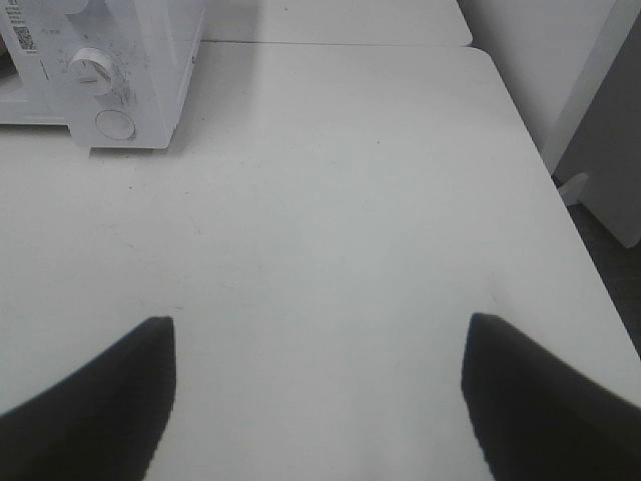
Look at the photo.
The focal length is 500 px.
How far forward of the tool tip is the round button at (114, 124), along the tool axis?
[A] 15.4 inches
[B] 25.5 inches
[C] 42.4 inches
[A]

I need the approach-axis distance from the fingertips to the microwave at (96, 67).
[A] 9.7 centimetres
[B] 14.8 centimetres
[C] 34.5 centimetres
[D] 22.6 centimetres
[C]

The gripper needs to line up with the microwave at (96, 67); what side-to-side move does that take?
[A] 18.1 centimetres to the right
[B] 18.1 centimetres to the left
[B]

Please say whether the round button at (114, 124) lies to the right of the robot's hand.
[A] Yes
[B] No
[B]

